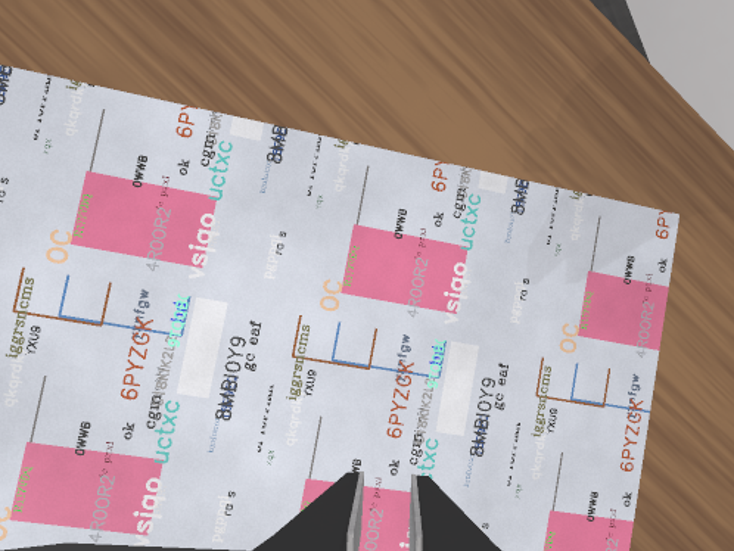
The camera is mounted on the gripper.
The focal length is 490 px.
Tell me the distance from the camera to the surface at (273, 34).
Approximately 211 mm
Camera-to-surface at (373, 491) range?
Approximately 207 mm
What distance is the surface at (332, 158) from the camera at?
Approximately 210 mm
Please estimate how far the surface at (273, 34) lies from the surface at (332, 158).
Approximately 57 mm
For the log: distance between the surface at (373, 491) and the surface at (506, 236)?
Approximately 123 mm
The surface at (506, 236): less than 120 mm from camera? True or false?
False
